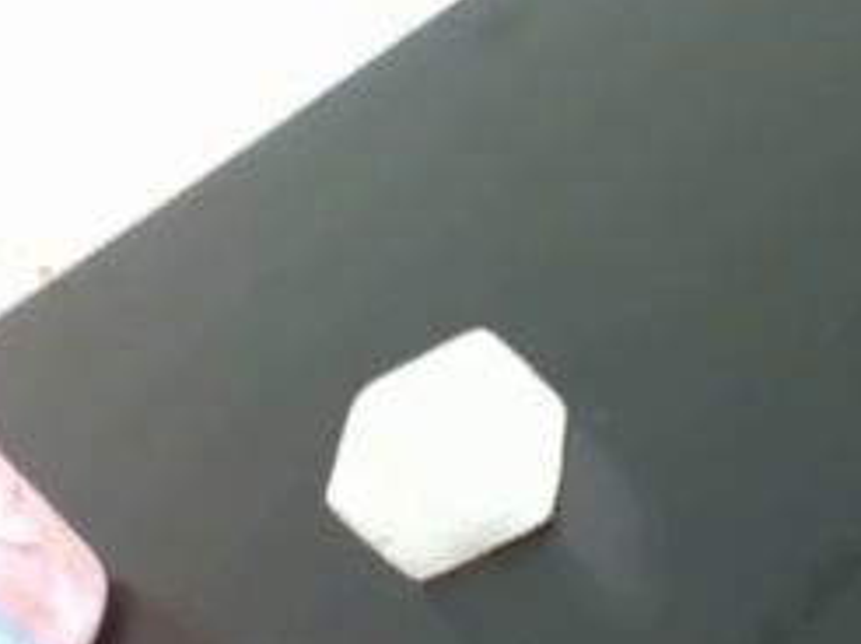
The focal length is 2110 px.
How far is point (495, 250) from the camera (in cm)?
48.7
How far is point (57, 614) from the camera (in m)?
0.469
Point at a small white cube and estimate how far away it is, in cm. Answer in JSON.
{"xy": [453, 446], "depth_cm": 39.2}
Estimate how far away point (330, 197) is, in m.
0.559
